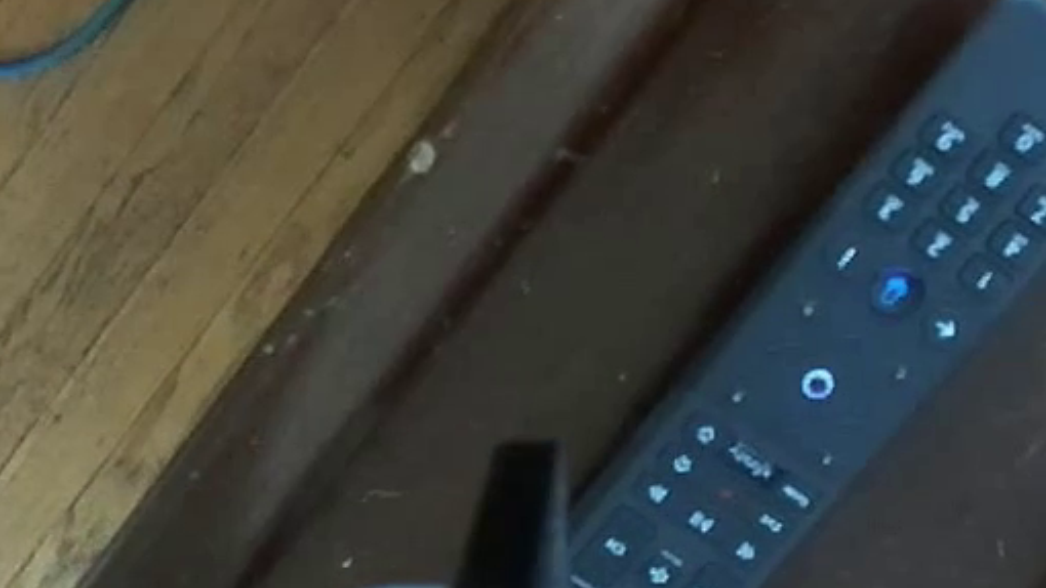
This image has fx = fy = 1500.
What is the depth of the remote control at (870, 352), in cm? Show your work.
Real span ~ 4.4 cm
Edges: (778, 270), (922, 398)
Span in pixels = sqrt((922 - 778)**2 + (398 - 270)**2) = 193 px
Distance = focal length * real span / span in pixels = 1500 * 4.4 / 193 = 34.2 cm
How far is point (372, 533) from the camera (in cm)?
36.1
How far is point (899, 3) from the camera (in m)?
0.328
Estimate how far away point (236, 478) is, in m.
0.330
